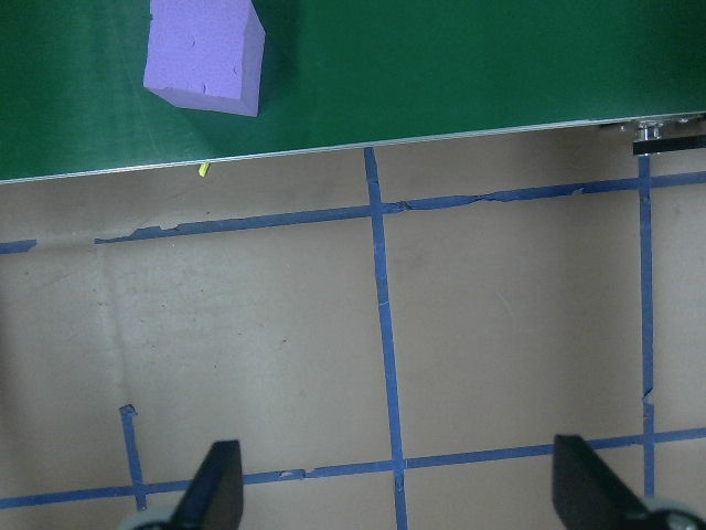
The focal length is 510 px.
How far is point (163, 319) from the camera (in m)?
0.462
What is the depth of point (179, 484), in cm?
48.3
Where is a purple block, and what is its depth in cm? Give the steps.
Location: (206, 43)
Edge pixels: (148, 49), (260, 59)
Size in pixels = sqrt((260 - 148)**2 + (59 - 49)**2) = 112 px
Real size ~ 7.1 cm
Distance = focal length * real size / size in pixels = 510 * 7.1 / 112 = 32.3 cm
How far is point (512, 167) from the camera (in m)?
0.449
